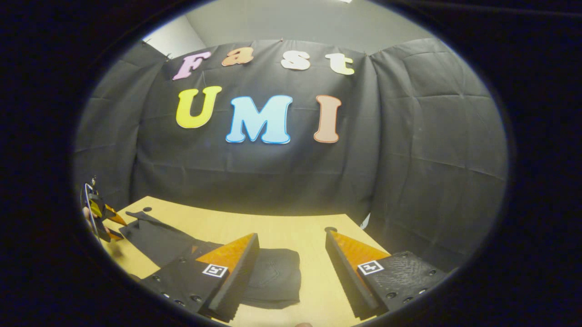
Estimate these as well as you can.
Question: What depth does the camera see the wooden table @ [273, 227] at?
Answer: I'd estimate 24.9 in.

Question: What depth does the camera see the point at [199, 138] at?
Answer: I'd estimate 31.3 in.

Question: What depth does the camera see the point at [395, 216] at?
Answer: I'd estimate 25.9 in.

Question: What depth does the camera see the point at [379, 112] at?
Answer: I'd estimate 31.8 in.

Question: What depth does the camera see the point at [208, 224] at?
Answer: I'd estimate 22.9 in.

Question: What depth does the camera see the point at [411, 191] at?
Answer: I'd estimate 22.9 in.

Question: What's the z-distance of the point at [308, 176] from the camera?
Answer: About 34.9 in from the camera.

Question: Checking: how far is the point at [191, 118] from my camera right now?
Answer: Its depth is about 30.4 in.

